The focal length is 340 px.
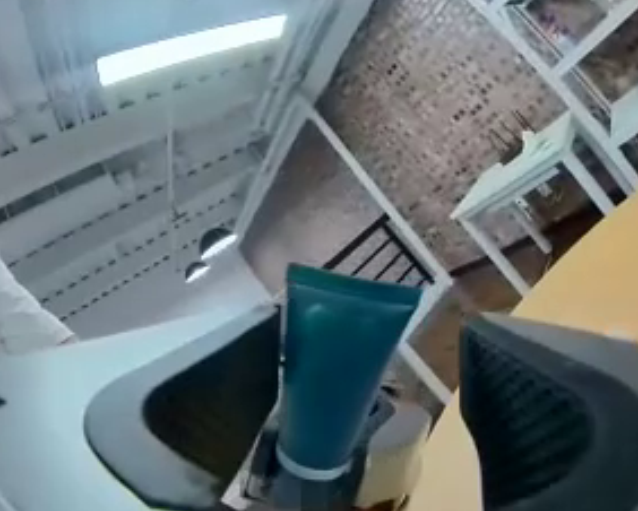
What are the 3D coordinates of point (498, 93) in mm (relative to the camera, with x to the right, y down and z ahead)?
(1258, -1066, 1968)

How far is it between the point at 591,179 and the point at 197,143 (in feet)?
12.424

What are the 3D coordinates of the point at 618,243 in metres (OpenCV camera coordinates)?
(0.537, 0.016, 0.497)

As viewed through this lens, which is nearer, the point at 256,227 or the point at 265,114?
the point at 265,114

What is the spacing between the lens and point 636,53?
1167mm

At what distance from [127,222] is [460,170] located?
3.934 meters

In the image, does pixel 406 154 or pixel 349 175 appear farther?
pixel 349 175

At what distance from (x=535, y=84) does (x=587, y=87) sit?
36.2 cm

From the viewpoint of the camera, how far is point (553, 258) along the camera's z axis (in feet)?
6.761

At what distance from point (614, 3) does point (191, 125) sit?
11.411ft

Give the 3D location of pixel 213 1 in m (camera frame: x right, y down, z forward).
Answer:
(-0.867, -1.838, 2.050)

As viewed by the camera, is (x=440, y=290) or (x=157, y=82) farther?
(x=440, y=290)

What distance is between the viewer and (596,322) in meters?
0.431

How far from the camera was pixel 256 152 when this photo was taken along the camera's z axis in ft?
15.822

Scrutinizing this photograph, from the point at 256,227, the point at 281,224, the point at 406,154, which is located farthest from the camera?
the point at 256,227

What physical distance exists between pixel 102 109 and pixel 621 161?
3662 mm

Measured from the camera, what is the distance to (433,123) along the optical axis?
2.529m

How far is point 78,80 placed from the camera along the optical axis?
210.8 centimetres

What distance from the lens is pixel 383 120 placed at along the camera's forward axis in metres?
2.912

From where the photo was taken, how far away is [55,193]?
3.050m

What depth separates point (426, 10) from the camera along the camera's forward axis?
1926 millimetres

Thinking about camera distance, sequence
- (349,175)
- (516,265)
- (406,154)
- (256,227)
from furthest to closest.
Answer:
(256,227) → (349,175) → (406,154) → (516,265)

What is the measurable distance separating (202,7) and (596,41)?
2574 mm
